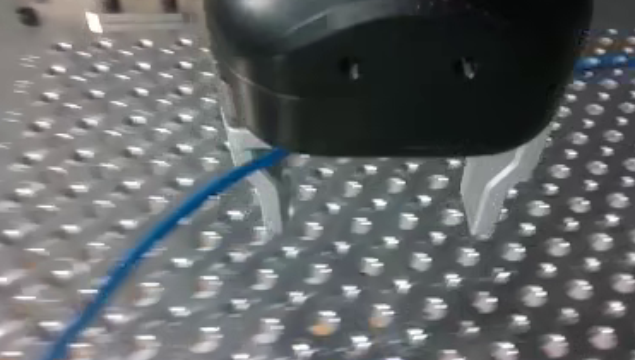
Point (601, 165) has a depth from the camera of 24.4 centimeters.
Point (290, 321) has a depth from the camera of 18.1 centimeters.
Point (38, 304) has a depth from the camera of 18.0 centimeters.
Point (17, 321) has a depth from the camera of 17.5 centimeters.
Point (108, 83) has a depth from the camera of 25.8 centimeters.
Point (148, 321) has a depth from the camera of 17.8 centimeters.
